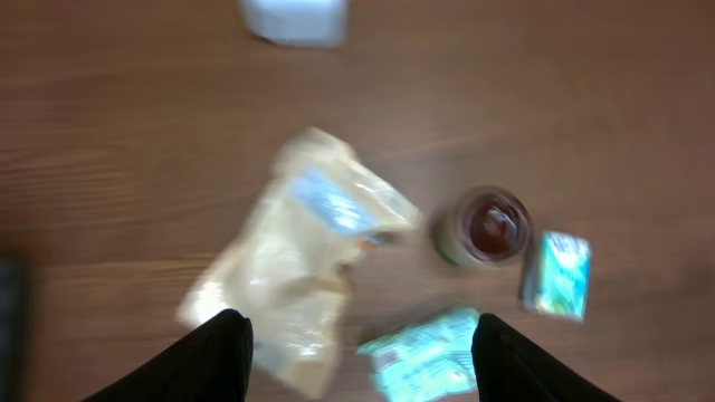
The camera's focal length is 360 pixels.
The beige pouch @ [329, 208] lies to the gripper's left.
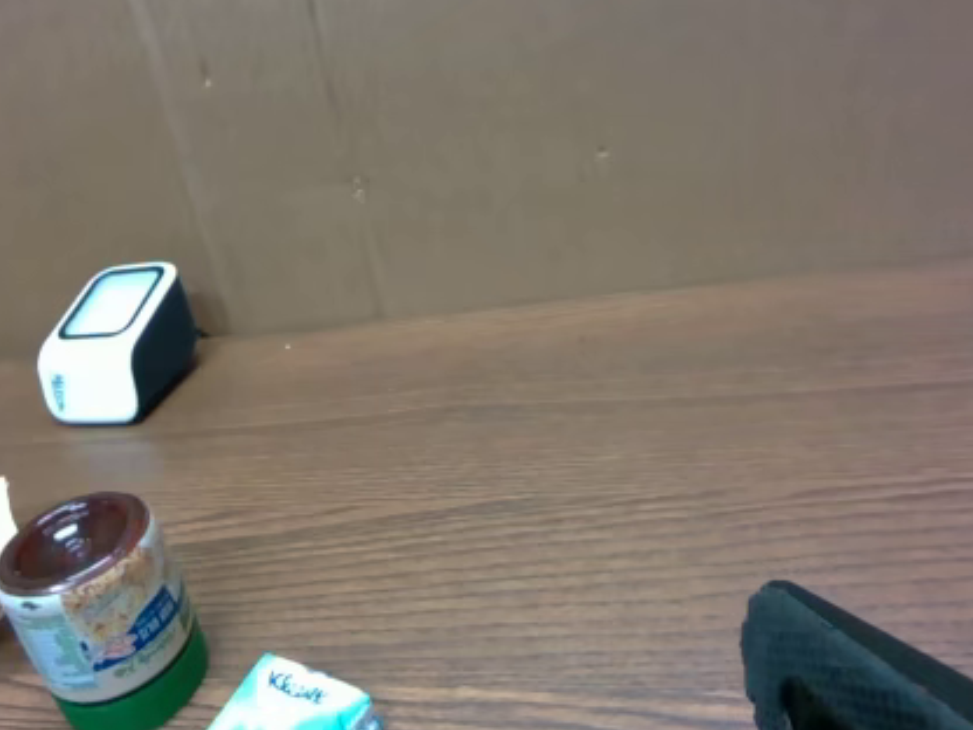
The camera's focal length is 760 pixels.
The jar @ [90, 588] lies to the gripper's left.
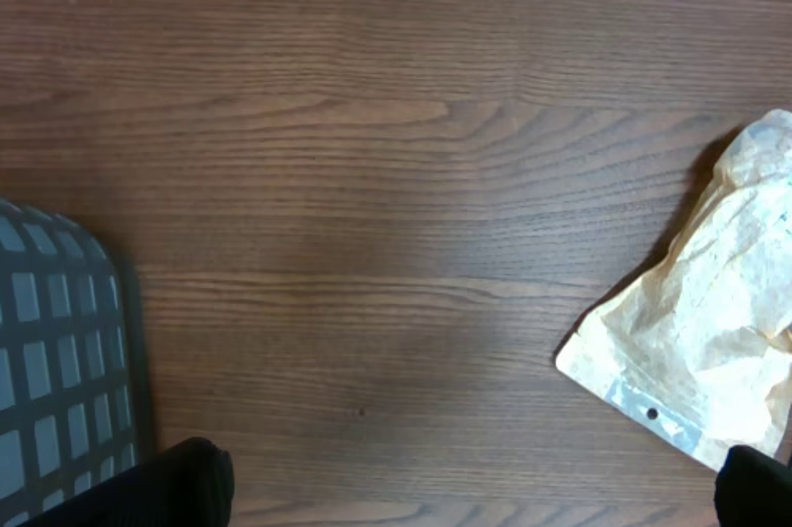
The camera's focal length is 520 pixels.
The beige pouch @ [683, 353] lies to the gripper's right.
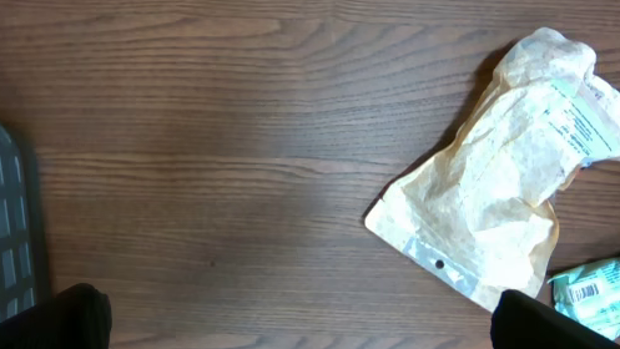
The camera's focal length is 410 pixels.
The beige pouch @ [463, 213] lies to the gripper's right.
